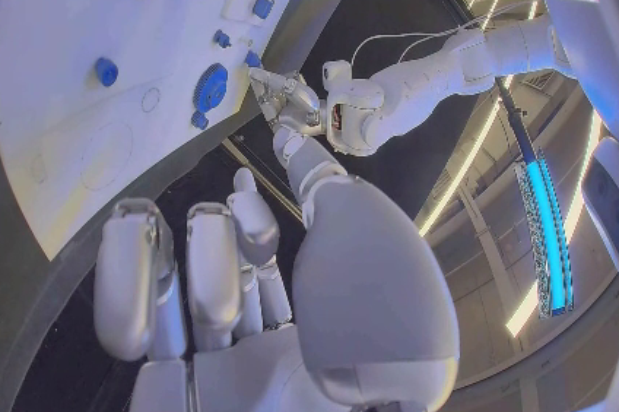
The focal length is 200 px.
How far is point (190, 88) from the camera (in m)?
0.21
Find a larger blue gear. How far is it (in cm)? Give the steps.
Position in the image: (210, 88)
Edges: (200, 110), (222, 66)
Apparent span = sqrt((222 - 200)^2 + (110 - 66)^2) = 49 px
True span ≈ 5.6 cm
Depth = focal length * true span / apparent span = 200 * 5.6 / 49 = 22.9 cm
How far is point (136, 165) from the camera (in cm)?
18.8
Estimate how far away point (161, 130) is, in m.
0.20
